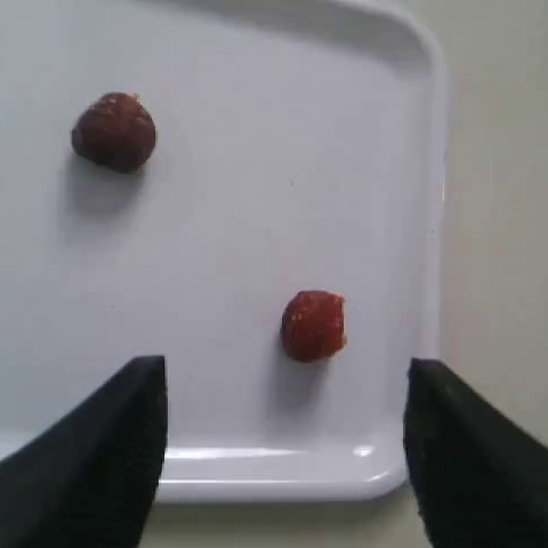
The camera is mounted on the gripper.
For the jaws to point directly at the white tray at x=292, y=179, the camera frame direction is up.
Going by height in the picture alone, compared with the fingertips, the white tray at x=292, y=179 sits higher.
